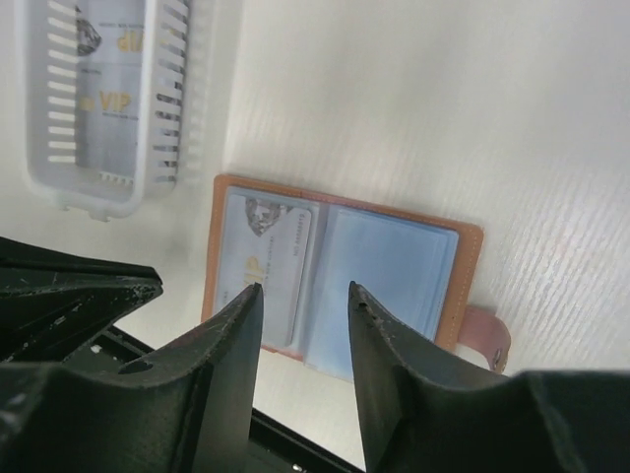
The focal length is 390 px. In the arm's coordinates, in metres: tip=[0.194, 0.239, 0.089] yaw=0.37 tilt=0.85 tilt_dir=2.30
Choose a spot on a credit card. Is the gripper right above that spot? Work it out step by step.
Credit card: pixel (266, 232)
Where the gripper would land: (353, 265)
Offset right in the picture ≈ -0.054 m
Offset up in the picture ≈ 0.017 m
Picture right, in the arm's axes = (cos(yaw), sin(yaw)) = (cos(0.37), sin(0.37)) = (0.932, 0.362)
Picture up, in the arm's axes = (-sin(yaw), cos(yaw)) = (-0.362, 0.932)
Move = offset right × picture right + offset up × picture up = -0.054 × (0.932, 0.362) + 0.017 × (-0.362, 0.932) = (-0.056, -0.004) m
Target = tip + move = (0.194, 0.239) + (-0.056, -0.004) = (0.138, 0.235) m
Length of the move = √((-0.056)² + (-0.004)²) = 0.056 m
Lined up (within 0.02 m)? 0.056 ≥ 0.02, so no
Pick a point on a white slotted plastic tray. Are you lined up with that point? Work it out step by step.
White slotted plastic tray: pixel (46, 24)
Where the gripper would land: (353, 265)
Offset right in the picture ≈ -0.203 m
Offset up in the picture ≈ 0.148 m
Picture right, in the arm's axes = (cos(yaw), sin(yaw)) = (cos(0.37), sin(0.37)) = (0.932, 0.362)
Picture up, in the arm's axes = (-sin(yaw), cos(yaw)) = (-0.362, 0.932)
Move = offset right × picture right + offset up × picture up = -0.203 × (0.932, 0.362) + 0.148 × (-0.362, 0.932) = (-0.243, 0.064) m
Target = tip + move = (0.194, 0.239) + (-0.243, 0.064) = (-0.049, 0.303) m
Length of the move = √((-0.243)² + 0.064²) = 0.251 m
Lined up (within 0.02 m)? 0.251 ≥ 0.02, so no
